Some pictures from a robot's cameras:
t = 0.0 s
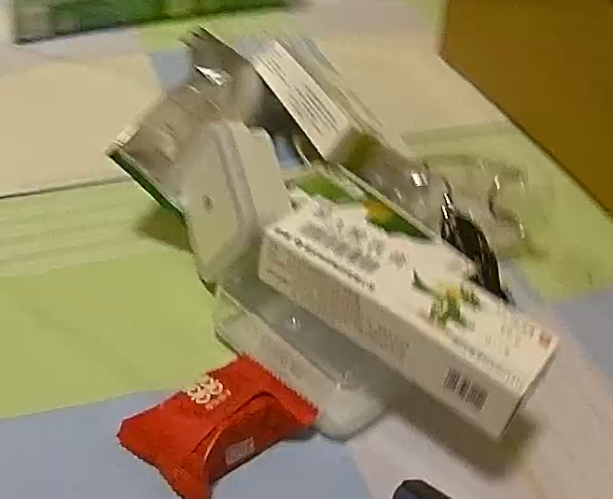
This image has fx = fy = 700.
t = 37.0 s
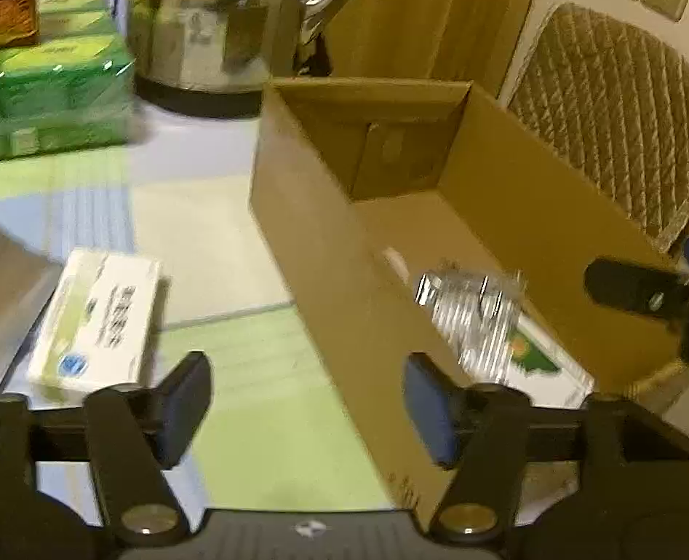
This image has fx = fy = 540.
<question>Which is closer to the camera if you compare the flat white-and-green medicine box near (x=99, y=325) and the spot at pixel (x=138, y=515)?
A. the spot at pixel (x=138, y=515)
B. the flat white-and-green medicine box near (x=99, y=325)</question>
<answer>A. the spot at pixel (x=138, y=515)</answer>
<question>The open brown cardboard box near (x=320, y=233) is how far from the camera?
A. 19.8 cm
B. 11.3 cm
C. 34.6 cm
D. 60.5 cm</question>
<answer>C. 34.6 cm</answer>
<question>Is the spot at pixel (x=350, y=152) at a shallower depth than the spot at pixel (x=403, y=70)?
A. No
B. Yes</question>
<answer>B. Yes</answer>
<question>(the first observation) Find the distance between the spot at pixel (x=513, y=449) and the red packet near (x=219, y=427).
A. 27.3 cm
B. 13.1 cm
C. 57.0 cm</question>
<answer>B. 13.1 cm</answer>
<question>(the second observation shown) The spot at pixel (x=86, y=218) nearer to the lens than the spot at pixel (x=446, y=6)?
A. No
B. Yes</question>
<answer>B. Yes</answer>
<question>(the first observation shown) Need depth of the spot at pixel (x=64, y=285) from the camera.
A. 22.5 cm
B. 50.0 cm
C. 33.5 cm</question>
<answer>C. 33.5 cm</answer>
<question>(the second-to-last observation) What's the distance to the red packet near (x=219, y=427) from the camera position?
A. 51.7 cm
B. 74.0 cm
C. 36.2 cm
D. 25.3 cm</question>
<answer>D. 25.3 cm</answer>
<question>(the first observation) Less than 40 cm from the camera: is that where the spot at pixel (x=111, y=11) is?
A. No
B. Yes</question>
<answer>A. No</answer>
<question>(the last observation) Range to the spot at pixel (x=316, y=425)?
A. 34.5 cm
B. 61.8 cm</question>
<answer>A. 34.5 cm</answer>
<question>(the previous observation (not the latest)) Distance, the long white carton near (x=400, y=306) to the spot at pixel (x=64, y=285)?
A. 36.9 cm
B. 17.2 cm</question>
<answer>B. 17.2 cm</answer>
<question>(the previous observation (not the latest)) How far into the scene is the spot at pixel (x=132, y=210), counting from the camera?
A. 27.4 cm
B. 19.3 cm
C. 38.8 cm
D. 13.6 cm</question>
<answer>C. 38.8 cm</answer>
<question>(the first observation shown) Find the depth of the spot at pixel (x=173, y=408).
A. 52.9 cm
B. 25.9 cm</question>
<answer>B. 25.9 cm</answer>
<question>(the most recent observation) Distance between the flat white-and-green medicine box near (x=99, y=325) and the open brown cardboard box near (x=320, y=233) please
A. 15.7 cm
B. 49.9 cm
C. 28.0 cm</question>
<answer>A. 15.7 cm</answer>
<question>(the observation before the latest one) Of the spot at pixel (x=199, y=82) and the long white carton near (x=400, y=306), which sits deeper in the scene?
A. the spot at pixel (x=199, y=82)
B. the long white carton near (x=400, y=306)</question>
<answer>A. the spot at pixel (x=199, y=82)</answer>
